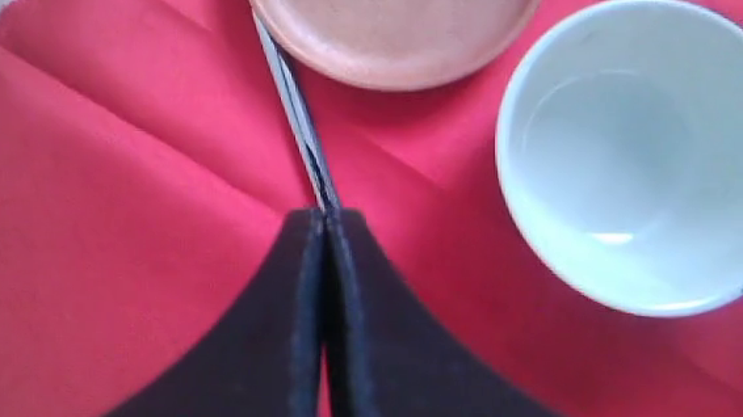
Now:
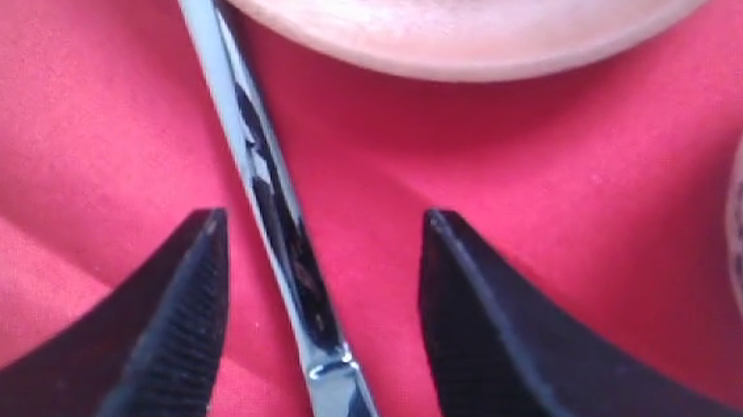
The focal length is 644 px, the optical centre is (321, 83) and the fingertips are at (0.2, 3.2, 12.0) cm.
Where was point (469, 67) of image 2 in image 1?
[397, 85]
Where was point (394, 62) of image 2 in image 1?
[364, 83]
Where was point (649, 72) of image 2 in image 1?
[478, 87]
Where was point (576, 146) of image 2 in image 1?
[448, 121]
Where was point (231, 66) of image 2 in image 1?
[288, 85]
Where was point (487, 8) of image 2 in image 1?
[405, 60]
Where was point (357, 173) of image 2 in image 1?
[348, 135]
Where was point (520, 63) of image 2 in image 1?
[419, 83]
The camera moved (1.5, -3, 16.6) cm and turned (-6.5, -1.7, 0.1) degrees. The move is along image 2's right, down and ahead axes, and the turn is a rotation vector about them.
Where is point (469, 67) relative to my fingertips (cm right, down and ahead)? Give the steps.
Same point in image 1: (397, 85)
Lens distortion: small
Corrected for the turn = (397, 85) rotated by (6.5, 1.7, -0.1) degrees = (417, 11)
Disparity in y = 11 - 67 = -56 px
Pixels from centre = 11 - 83 = -72 px
Depth = (focal length * move down - pixels from centre * move ahead) / disparity = (644 * (-3) - (-72) * 16.6) / (-56) = (-1932 - (-1195.2)) / (-56) = -736.8 / (-56) = 13.2 cm
Right of the camera = (x - centre x) * depth / focal length = (469 - 321) * 13.2 / 644 = 3.0 cm
Down from the camera = (y - centre y) * depth / focal length = (67 - 83) * 13.2 / 644 = -0.3 cm
From the fingertips = (right, down, depth) - fingertips = (3.0, -0.3, 13.2) - (0.2, 3.2, 12.0) = (2.8, -3.5, 1.2) cm
Between the fingers? no
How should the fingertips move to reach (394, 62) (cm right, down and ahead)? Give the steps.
Same point in image 1: (364, 83)
Lens distortion: small
Corrected for the turn = (364, 83) rotated by (6.5, 1.7, -0.1) degrees = (384, 9)
Disparity in y = 9 - 62 = -53 px
Pixels from centre = 9 - 83 = -74 px
Depth = (focal length * move down - pixels from centre * move ahead) / disparity = (644 * (-3) - (-74) * 16.6) / (-53) = (-1932 - (-1228.4)) / (-53) = -703.6 / (-53) = 13.3 cm
Right of the camera = (x - centre x) * depth / focal length = (394 - 321) * 13.3 / 644 = 1.5 cm
Down from the camera = (y - centre y) * depth / focal length = (62 - 83) * 13.3 / 644 = -0.4 cm
From the fingertips = (right, down, depth) - fingertips = (1.5, -0.4, 13.3) - (0.2, 3.2, 12.0) = (1.3, -3.6, 1.3) cm
Between the fingers? no
